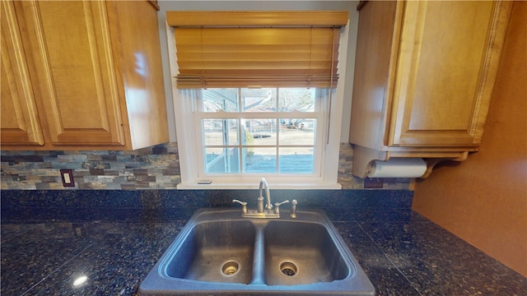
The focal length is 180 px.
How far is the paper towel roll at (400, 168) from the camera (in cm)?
96.6
